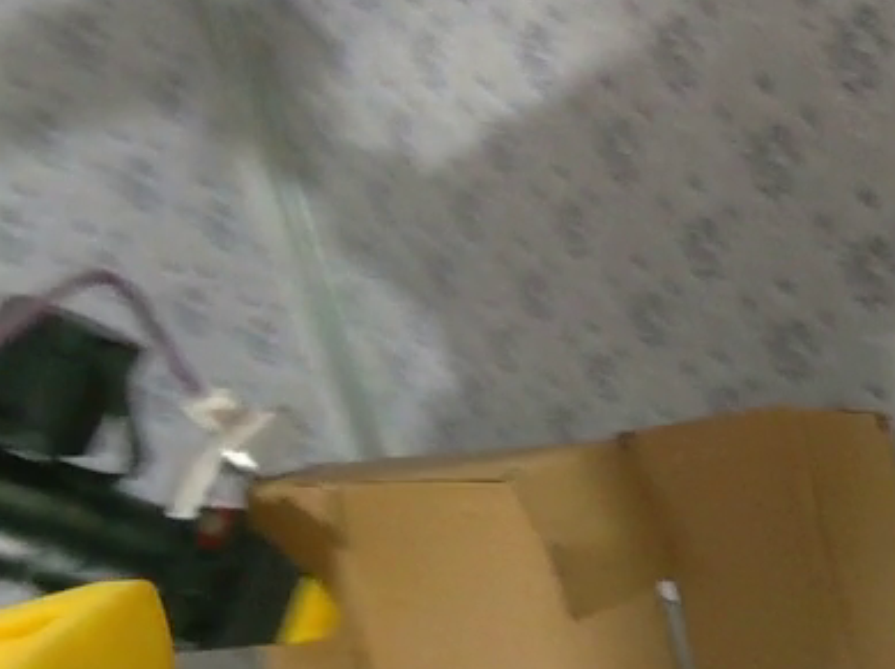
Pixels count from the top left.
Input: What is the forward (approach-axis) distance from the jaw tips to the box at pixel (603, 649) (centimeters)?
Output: 16.6
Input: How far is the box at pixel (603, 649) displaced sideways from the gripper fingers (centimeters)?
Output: right 0.7
